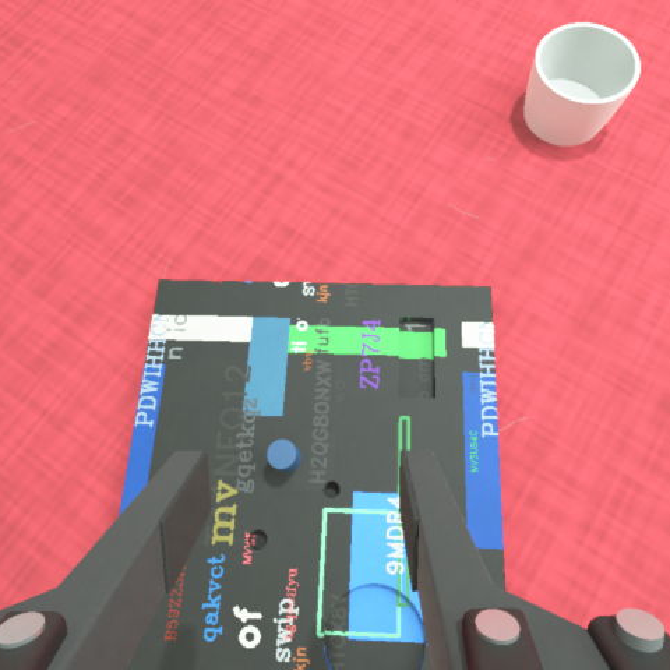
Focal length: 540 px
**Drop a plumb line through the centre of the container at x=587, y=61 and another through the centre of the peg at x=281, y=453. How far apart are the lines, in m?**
0.226

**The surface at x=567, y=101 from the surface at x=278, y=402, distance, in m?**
0.189

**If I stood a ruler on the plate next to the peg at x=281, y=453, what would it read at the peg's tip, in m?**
0.016

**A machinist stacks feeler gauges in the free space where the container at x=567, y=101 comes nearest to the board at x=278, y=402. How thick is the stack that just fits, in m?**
0.090

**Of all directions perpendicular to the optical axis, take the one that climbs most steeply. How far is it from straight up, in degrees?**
71

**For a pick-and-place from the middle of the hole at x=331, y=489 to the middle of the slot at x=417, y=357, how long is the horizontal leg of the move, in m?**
0.067

